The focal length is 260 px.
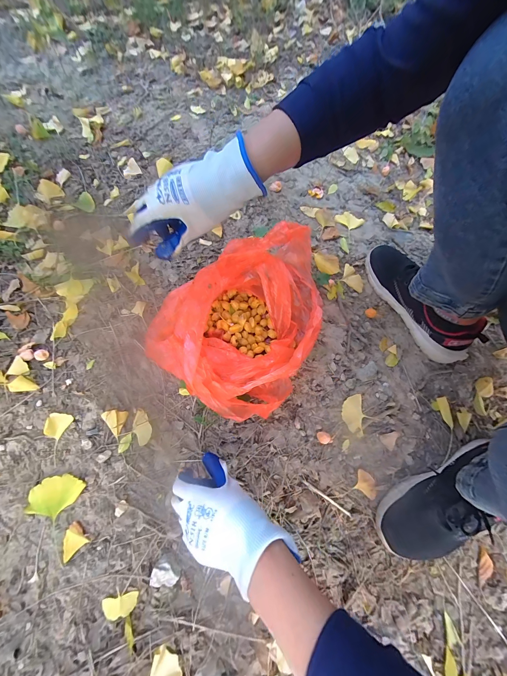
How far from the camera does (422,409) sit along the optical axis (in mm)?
500

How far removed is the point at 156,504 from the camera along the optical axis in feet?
1.319

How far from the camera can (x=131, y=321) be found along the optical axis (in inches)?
20.41

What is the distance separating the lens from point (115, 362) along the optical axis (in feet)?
1.622

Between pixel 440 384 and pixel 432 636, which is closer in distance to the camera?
pixel 432 636

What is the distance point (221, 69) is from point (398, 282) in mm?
844

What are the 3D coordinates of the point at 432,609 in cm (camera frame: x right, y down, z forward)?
(27.0, 41.0, 39.6)

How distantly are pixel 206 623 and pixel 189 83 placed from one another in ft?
4.045

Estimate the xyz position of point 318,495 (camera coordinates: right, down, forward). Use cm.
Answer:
(10.6, 25.6, 42.5)

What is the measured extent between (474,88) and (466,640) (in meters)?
0.674

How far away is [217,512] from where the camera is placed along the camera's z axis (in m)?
0.289

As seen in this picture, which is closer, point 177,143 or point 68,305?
point 68,305

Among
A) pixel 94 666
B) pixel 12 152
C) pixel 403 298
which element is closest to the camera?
pixel 94 666

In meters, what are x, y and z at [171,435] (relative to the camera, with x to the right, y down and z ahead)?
(-0.135, 0.161, 0.433)

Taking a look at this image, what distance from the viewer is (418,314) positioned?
0.500 metres

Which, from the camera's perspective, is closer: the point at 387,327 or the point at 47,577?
the point at 47,577

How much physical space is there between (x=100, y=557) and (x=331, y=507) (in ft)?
1.146

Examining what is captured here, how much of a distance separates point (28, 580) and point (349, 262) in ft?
2.506

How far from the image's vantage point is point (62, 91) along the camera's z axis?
2.645 ft

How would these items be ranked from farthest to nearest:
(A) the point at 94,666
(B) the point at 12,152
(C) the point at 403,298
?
(B) the point at 12,152, (C) the point at 403,298, (A) the point at 94,666

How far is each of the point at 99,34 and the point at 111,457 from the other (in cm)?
136.3

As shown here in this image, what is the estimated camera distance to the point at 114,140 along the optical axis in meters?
0.700

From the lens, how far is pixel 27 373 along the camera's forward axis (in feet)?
1.594
